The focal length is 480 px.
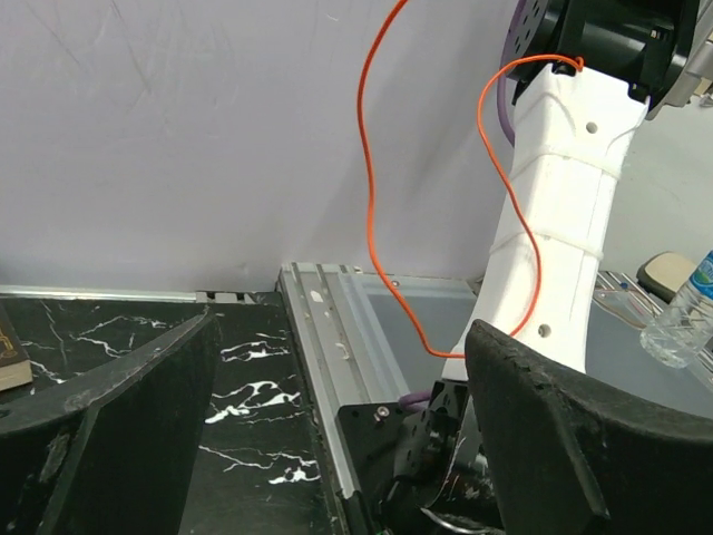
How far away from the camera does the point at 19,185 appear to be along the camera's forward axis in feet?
1.237

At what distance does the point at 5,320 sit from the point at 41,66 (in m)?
0.187

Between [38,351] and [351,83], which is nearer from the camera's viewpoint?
[38,351]

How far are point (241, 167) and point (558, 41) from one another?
10.50 inches

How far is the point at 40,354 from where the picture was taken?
350 millimetres

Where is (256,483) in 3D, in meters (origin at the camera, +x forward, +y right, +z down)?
(0.323, -0.068, 0.146)

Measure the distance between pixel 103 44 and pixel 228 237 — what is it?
0.195 metres

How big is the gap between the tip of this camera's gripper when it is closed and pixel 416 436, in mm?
140

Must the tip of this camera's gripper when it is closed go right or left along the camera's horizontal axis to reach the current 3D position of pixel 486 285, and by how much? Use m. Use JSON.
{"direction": "right", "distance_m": 0.080}

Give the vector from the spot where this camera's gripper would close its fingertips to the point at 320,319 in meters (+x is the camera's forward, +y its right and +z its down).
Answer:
(0.326, -0.030, 0.032)

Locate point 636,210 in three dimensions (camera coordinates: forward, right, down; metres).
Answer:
(2.309, 1.334, -0.273)

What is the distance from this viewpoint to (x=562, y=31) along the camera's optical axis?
0.917 feet

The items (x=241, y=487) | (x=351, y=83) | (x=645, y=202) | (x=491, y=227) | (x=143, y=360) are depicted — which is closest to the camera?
(x=143, y=360)

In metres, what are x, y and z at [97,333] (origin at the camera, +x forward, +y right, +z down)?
(0.382, -0.209, 0.054)

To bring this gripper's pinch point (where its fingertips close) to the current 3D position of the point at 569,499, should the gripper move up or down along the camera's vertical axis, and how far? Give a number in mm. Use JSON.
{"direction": "down", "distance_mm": 20}

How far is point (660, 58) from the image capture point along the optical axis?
282mm

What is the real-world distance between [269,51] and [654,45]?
0.259 meters

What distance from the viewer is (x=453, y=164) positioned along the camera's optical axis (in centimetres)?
49.6

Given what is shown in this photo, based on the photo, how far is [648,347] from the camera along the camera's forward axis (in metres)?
0.609

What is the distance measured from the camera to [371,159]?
0.457 meters

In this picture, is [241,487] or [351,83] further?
[351,83]

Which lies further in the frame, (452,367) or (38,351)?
(38,351)

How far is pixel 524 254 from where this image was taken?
258 millimetres

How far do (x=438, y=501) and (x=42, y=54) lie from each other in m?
0.380

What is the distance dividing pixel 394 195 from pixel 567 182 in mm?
250

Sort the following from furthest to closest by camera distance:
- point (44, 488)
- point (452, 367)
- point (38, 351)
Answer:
point (38, 351)
point (452, 367)
point (44, 488)

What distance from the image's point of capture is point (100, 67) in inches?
13.52
